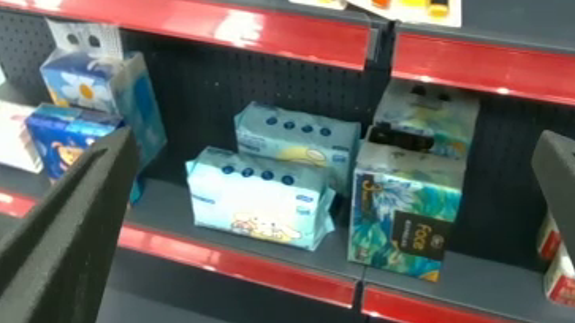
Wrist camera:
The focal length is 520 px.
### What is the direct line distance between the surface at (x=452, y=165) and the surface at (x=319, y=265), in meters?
The straight-line distance between the surface at (x=452, y=165) and the surface at (x=319, y=265) is 0.246 meters.

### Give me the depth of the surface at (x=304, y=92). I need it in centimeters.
The surface at (x=304, y=92) appears at a camera distance of 87.7 centimeters.

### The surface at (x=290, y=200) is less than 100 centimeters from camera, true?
yes

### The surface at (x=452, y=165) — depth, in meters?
The camera sees the surface at (x=452, y=165) at a depth of 0.628 meters.

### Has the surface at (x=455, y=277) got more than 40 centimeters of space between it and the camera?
yes

